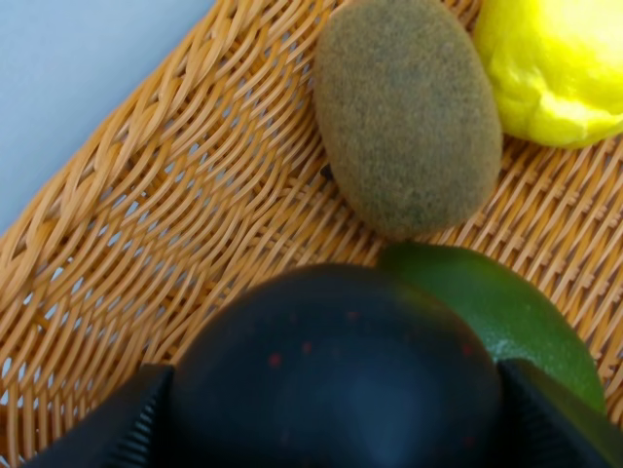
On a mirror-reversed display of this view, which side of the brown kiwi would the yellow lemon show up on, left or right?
Left

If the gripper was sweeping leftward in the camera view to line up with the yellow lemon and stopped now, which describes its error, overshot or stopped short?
Overshot

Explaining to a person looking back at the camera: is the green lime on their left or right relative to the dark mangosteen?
Left

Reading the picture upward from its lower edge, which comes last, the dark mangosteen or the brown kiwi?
The brown kiwi

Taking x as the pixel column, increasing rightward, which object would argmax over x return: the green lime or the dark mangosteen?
The green lime

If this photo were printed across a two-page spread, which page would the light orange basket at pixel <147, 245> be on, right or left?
Left

